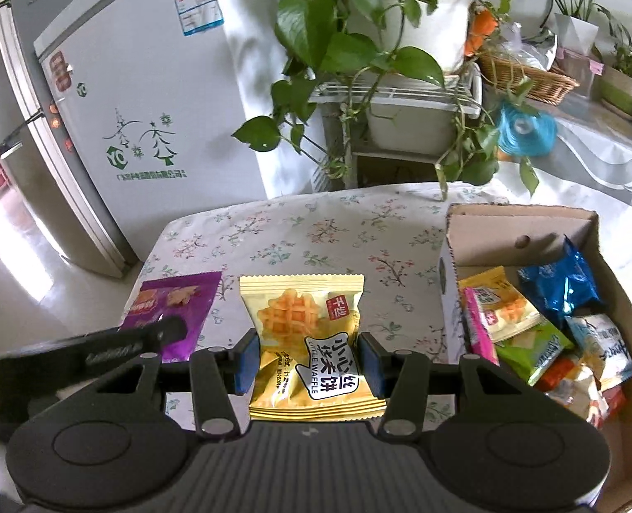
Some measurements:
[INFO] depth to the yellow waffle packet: 13 cm
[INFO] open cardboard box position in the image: (521,227)
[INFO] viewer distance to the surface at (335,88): 36 cm
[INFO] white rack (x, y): (401,95)
